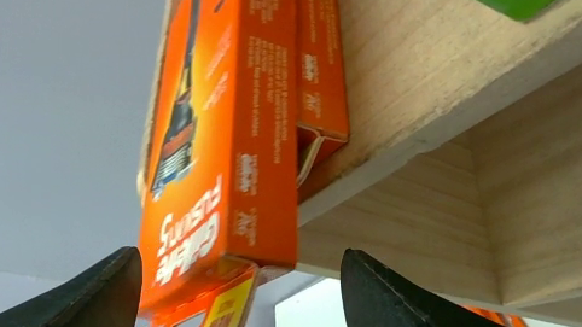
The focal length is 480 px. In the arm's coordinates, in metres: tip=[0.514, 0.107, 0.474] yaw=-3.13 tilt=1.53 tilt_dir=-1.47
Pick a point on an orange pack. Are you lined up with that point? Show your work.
Orange pack: at (322, 110)
Spot straight below the gripper: (232, 250)
Offset right in the picture ≈ 0.020 m
Offset up in the picture ≈ 0.055 m
Picture right, in the arm's axes = (cos(yaw), sin(yaw)) = (cos(-3.13), sin(-3.13)) = (-1.000, -0.012)
Picture up, in the arm's axes = (-sin(yaw), cos(yaw)) = (0.012, -1.000)
Move = offset right × picture right + offset up × picture up = 0.020 × (-1.000, -0.012) + 0.055 × (0.012, -1.000) = (-0.019, -0.055) m
New position = tip + move = (0.514, 0.107) + (-0.019, -0.055) = (0.495, 0.052) m
Distance to move = √((-0.019)² + (-0.055)²) = 0.058 m
Lined up (within 0.02 m)? 0.058 ≥ 0.02, so no
